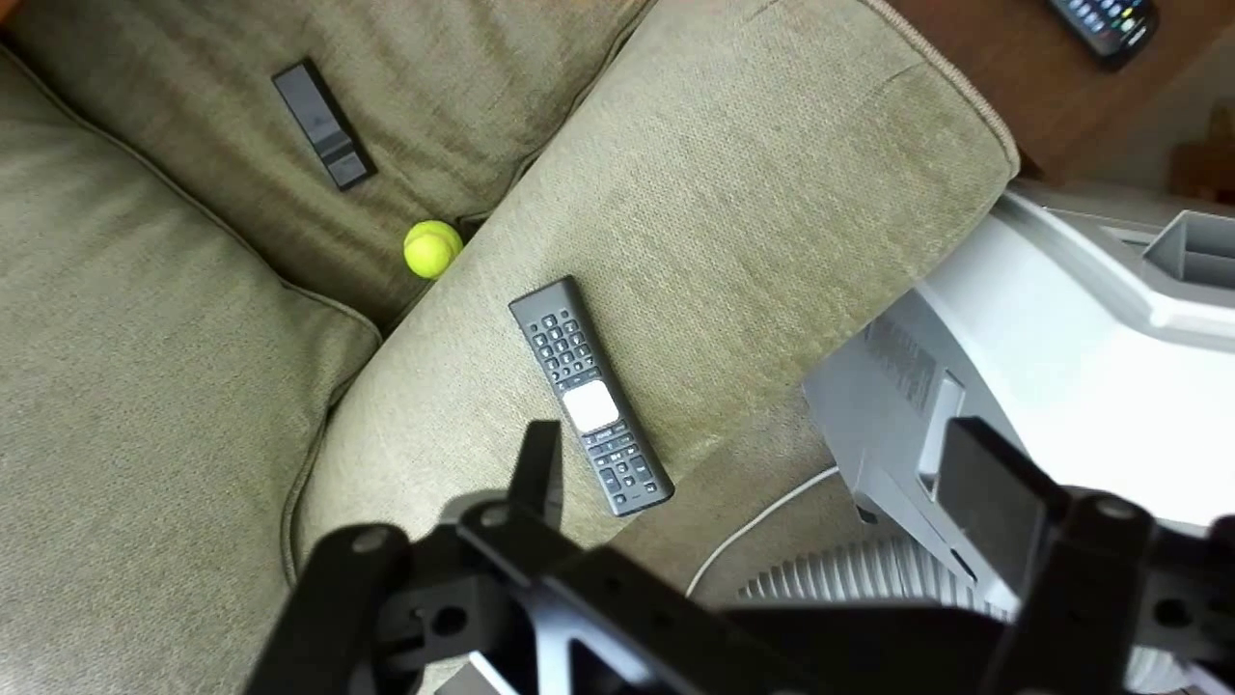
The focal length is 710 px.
Confirm or deny: the remote control at pixel (551, 312) is wider than 20 millimeters.
Answer: yes
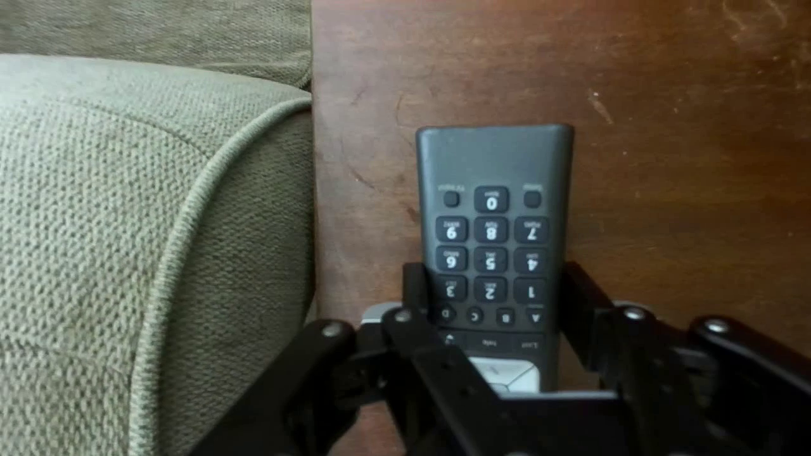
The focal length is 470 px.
Confirm or deny: the black remote control at pixel (494, 168) is wider than 20 millimeters.
Answer: yes
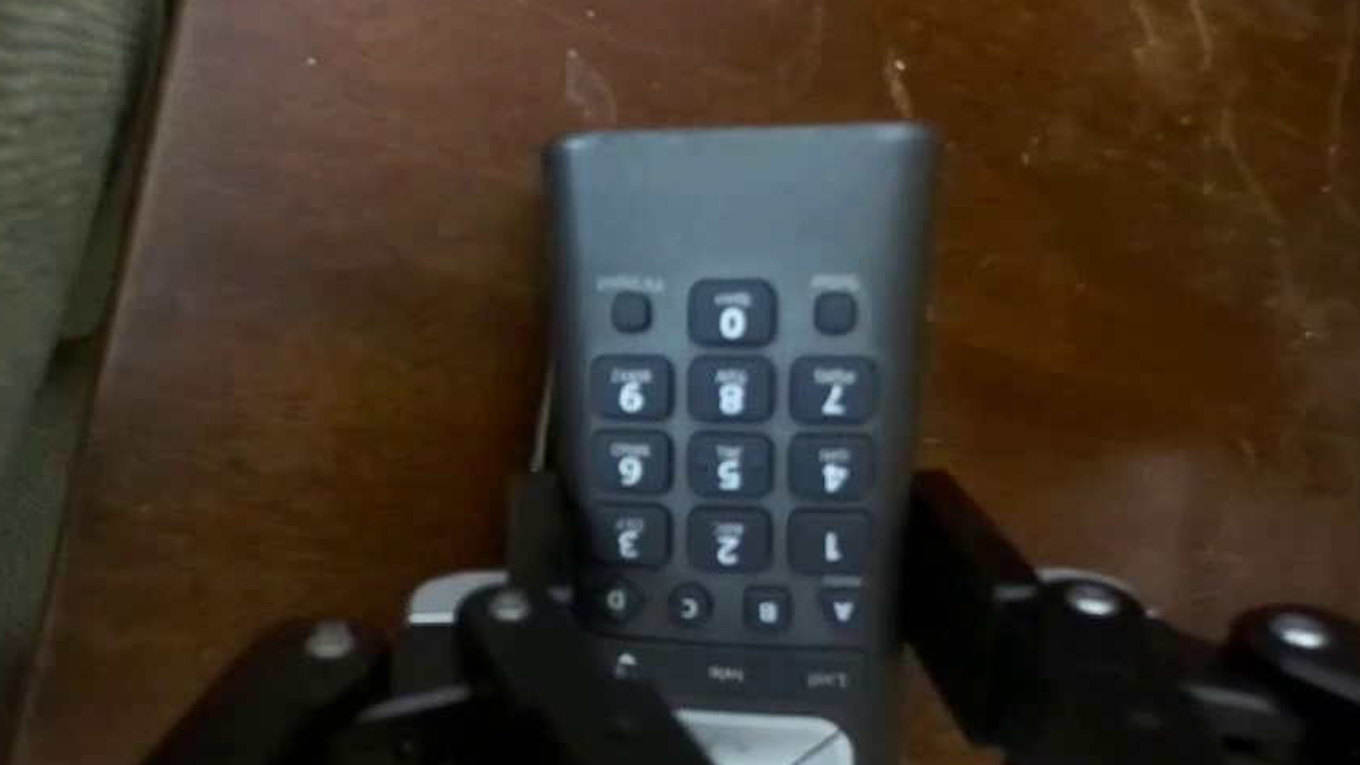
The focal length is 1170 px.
Confirm or deny: the dark grey-black remote control at pixel (738, 244) is wider than 91 millimeters.
Answer: no
